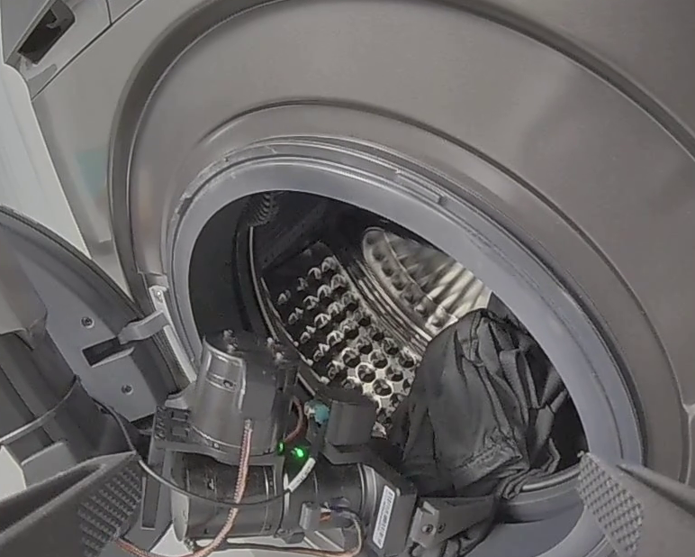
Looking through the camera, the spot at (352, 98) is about 17.1 cm away.
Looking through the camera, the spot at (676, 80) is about 9.9 cm away.
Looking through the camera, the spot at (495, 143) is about 14.7 cm away.
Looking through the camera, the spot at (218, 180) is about 23.8 cm away.
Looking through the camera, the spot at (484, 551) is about 30.2 cm away.
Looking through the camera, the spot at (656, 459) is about 16.5 cm away.
